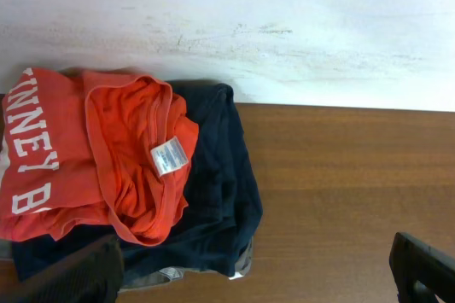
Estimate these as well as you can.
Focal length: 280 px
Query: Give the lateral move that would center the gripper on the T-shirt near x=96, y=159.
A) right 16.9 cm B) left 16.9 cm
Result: B)
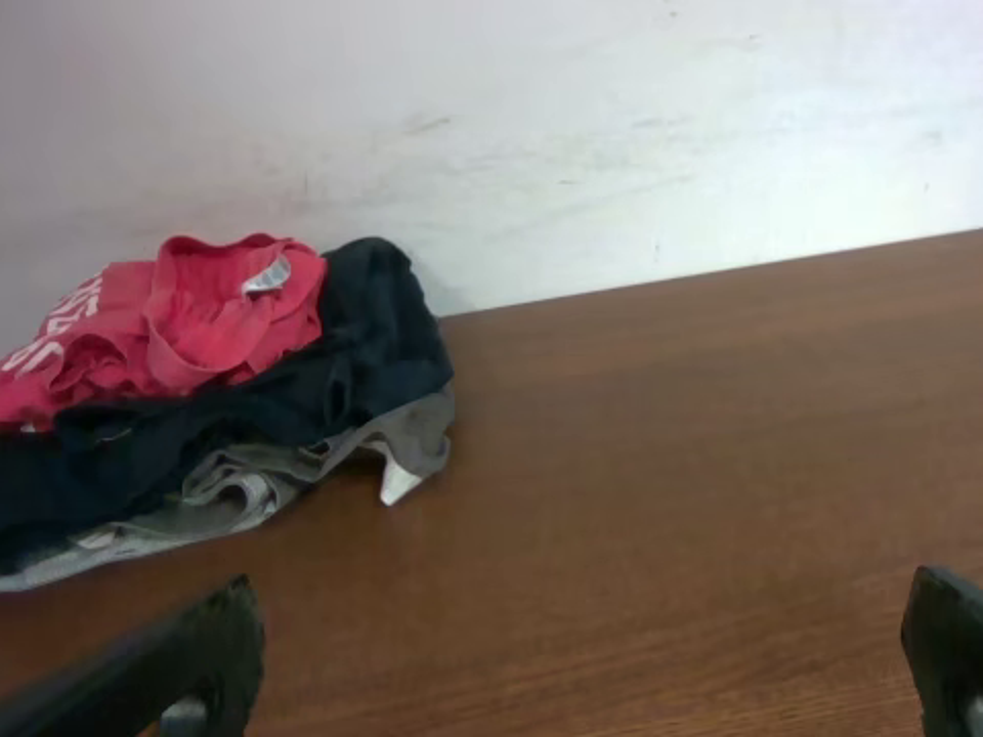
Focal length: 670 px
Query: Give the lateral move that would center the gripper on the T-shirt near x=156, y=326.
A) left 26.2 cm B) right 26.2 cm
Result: A)
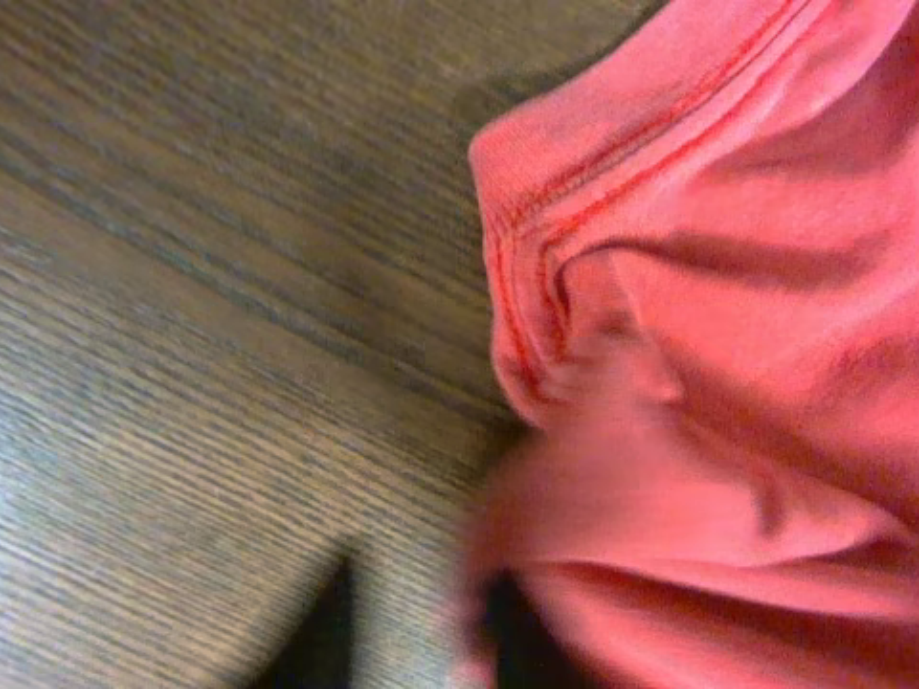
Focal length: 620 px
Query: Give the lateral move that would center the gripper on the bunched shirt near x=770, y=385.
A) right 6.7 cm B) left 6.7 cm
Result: A)
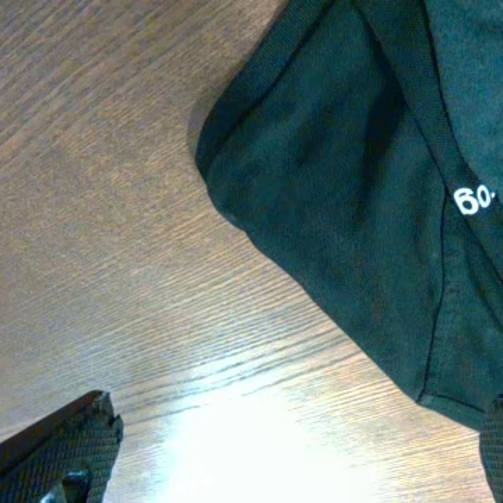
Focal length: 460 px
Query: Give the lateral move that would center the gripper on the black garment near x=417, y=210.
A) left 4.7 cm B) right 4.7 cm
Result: B)
